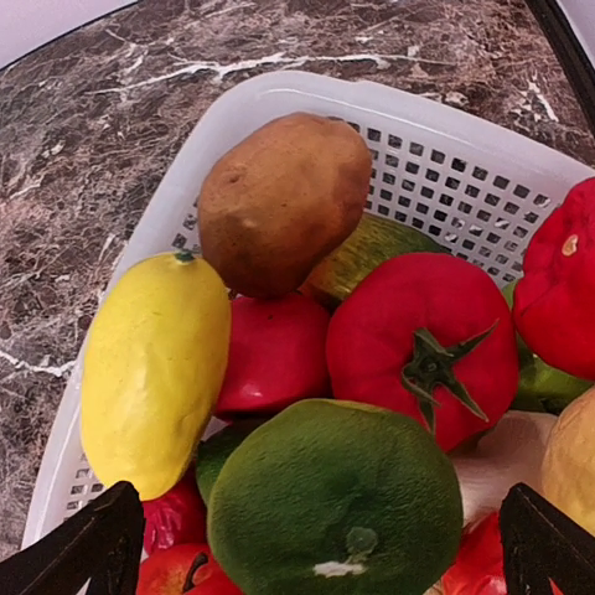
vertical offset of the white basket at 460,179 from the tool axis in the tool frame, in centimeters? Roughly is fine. You'd move 6 centimeters up.
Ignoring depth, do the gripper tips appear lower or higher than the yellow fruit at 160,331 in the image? In the image, the gripper tips appear lower than the yellow fruit at 160,331.
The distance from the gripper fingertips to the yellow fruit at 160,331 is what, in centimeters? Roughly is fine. The gap is 7 centimeters.
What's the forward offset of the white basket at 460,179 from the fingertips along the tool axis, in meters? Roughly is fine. 0.13 meters along the approach axis.
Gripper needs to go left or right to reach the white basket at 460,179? Right, that's it.
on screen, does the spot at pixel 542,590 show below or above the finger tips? The spot at pixel 542,590 appears below the finger tips in the photo.
